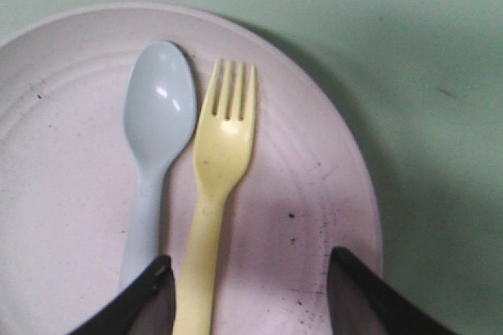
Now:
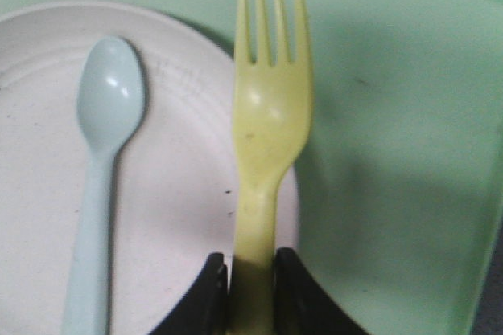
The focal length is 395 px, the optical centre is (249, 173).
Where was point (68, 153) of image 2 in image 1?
[113, 169]
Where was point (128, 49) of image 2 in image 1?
[180, 55]
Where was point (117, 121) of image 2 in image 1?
[167, 135]
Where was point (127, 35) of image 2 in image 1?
[179, 40]
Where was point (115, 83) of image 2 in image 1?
[165, 95]
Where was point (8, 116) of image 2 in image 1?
[49, 128]
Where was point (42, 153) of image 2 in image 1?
[86, 168]
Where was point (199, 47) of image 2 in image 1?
[261, 53]
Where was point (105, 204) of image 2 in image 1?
[154, 226]
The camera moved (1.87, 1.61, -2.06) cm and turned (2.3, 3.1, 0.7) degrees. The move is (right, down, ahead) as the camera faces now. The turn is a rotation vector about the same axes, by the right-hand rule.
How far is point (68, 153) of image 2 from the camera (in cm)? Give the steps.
Same point in image 1: (113, 169)
Lens distortion: small
Corrected for the turn = (113, 169) rotated by (-2.3, -3.1, -0.7) degrees = (89, 187)
Shift in y = 187 - 153 = 34 px
Pixels from centre = 187 - 173 = 14 px
Depth = (focal length × move down - pixels from centre × move ahead) / shift = (395 × 1.61 - 14 × (-2.06)) / 34 = (635.95 - (-28.84)) / 34 = 664.79 / 34 = 19.6 cm
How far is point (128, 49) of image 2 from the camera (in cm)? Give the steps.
Same point in image 1: (180, 55)
Lens distortion: small
Corrected for the turn = (180, 55) rotated by (-2.3, -3.1, -0.7) degrees = (157, 72)
Shift in x = 157 - 128 = 29 px
Pixels from centre = 157 - 249 = -92 px
Depth = (focal length × move right - pixels from centre × move ahead) / shift = (395 × 1.87 - (-92) × (-2.06)) / 29 = (738.65 - 189.52) / 29 = 549.13 / 29 = 18.9 cm
